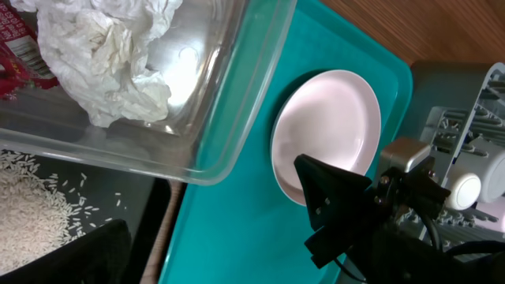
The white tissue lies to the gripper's left.
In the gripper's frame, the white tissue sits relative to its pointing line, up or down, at 63 mm up.
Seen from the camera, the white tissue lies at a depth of 174 mm.
